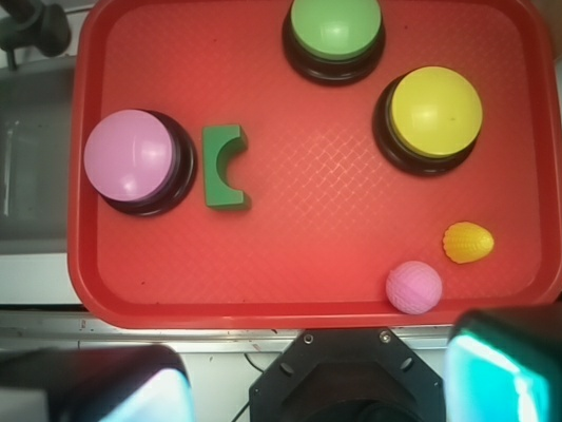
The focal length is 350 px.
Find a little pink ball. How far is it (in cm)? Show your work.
Pixel: (414, 288)
Edge pixels: (390, 303), (437, 272)
Apparent size = √((437 − 390)² + (303 − 272)²) = 56 px
Physical size ≈ 4.1 cm
Depth = focal length × physical size / apparent size = 350 × 4.1 / 56 = 25.6 cm
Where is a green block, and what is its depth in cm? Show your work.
Pixel: (224, 169)
Edge pixels: (224, 126), (225, 208)
Apparent size = √((225 − 224)² + (208 − 126)²) = 82 px
Physical size ≈ 6.3 cm
Depth = focal length × physical size / apparent size = 350 × 6.3 / 82 = 26.9 cm
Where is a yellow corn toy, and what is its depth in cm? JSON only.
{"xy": [467, 242], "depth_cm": 25.4}
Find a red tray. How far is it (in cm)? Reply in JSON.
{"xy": [316, 290], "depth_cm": 28.3}
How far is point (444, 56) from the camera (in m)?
0.296
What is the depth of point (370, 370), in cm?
24.7
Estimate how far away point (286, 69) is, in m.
0.292
